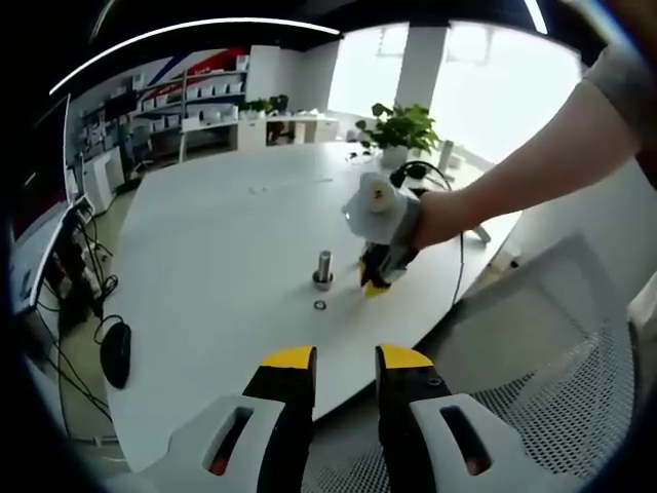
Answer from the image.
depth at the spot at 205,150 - 350.9 cm
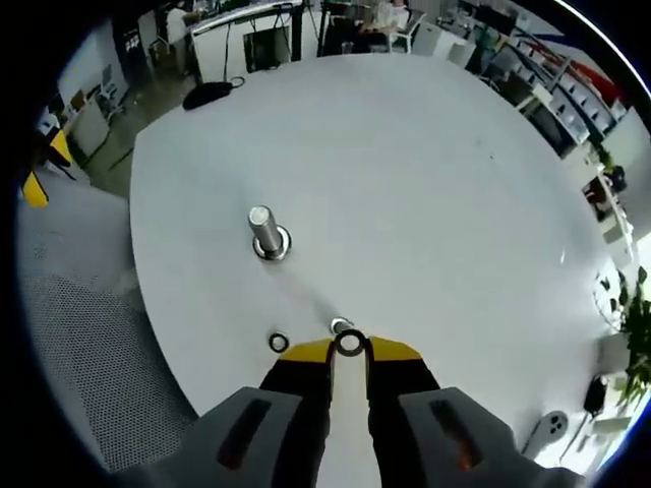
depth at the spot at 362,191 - 24.6 cm
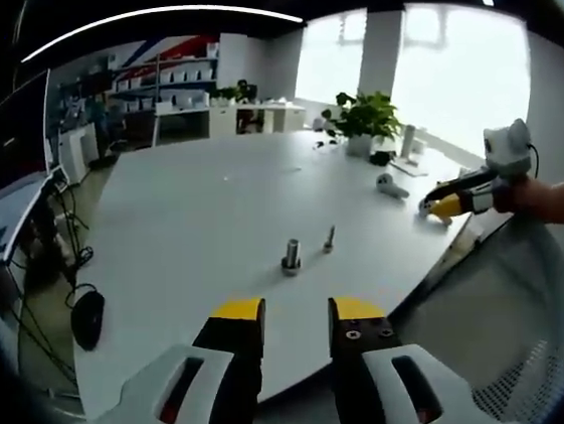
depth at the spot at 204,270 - 36.0 cm
